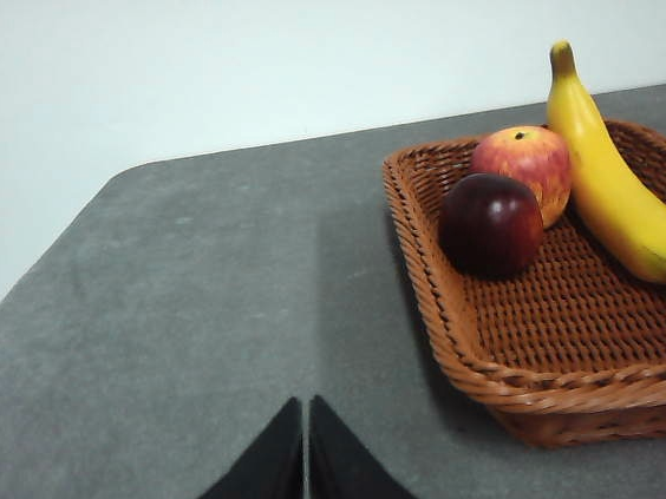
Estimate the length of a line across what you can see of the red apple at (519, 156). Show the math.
Physical size ≈ 6.8 cm
Edge pixels: (491, 134), (569, 195)
Size in pixels = √((569 - 491)² + (195 - 134)²) = 99 px
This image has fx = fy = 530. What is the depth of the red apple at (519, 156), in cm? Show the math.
Distance from the camera = focal length × physical size / size in pixels = 530 × 6.8 / 99 = 36.4 cm
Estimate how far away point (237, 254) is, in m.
0.465
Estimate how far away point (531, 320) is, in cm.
31.4
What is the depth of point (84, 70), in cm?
66.6
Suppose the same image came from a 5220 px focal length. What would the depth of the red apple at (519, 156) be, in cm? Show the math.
Distance from the camera = focal length × physical size / size in pixels = 5220 × 6.8 / 99 = 358.5 cm
